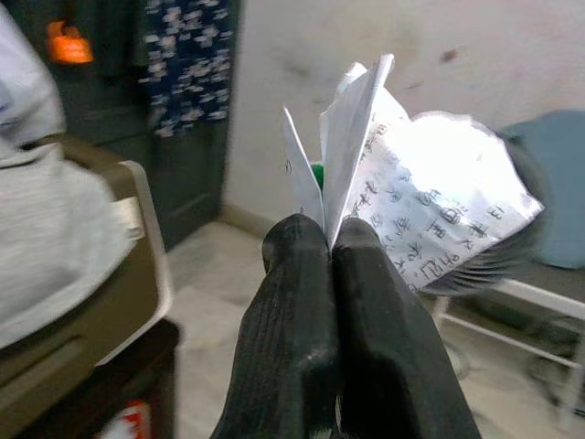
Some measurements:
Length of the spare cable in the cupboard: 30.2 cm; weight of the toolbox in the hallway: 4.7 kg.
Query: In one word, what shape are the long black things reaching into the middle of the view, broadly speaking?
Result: Elongated
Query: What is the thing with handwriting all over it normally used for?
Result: Writing or drawing on
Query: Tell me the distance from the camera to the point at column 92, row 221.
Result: 36.2cm, roughly.
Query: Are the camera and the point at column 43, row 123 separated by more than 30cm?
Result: yes
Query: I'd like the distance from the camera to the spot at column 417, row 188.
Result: Close to 11.2cm.
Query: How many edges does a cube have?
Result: 12 edges
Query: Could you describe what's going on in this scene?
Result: A gripper with two black fingers is pinching some crumpled white paper covered in handwritten marks. Behind it is a blurry room with a pale, stained wall, a dark door and patterned blue fabric hanging up. Grey cloth rests on a brownish piece to the left, and a white metal frame stands on the right.
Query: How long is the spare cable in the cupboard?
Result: 30.2 cm
